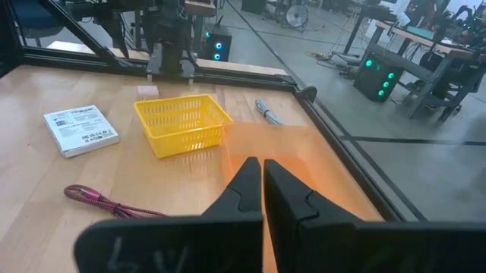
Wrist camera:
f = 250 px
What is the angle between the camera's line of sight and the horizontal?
35 degrees
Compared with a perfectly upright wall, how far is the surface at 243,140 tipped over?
11 degrees
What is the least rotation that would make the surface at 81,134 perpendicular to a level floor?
89 degrees
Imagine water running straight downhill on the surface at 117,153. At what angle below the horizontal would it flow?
0 degrees
